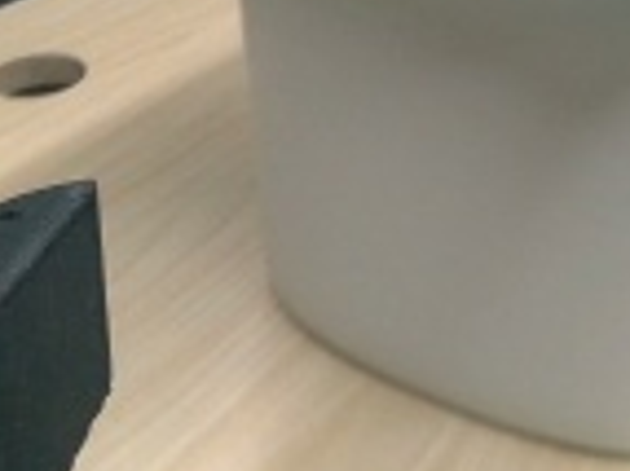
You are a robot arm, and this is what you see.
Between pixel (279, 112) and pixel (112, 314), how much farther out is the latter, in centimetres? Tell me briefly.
6.3 cm, approximately.
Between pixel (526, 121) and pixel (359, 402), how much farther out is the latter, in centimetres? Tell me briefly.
8.0 cm, approximately.
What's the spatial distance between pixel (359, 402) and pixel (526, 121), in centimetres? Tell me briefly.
Approximately 11.9 cm.
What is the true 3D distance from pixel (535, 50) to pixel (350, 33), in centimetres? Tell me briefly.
Roughly 5.1 cm.
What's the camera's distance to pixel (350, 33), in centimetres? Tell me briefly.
Around 24.2 cm.
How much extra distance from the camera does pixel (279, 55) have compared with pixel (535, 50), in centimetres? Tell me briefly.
Estimated 5.2 cm.
